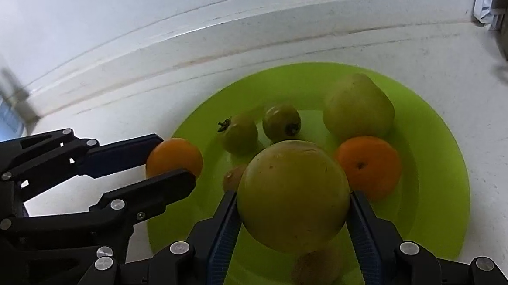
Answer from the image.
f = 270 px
Operator: Would a student be correct in claiming the camera is closer to the pale green apple than to the large yellow-green fruit at pixel (294, 195)?
Robot: no
Operator: If the image is revealed gradually from the bottom up, which of the large yellow-green fruit at pixel (294, 195) or the pale green apple appears first?
Robot: the large yellow-green fruit
Operator: If this photo were cut into a left photo and a right photo, which one, left or right, would the pale green apple mostly fit into?
Robot: right
Operator: Scanning upward from the bottom edge of the image, which of the small orange at pixel (368, 167) or the pale green apple do you hit first?
Robot: the small orange
Operator: A time-of-flight sensor at the camera times light round trips. Which gives the longer round trip: the small orange at pixel (368, 167) or the large yellow-green fruit at pixel (294, 195)?
Robot: the small orange
Operator: Does moving the pale green apple to the image centre require increasing its x-coordinate?
Robot: no
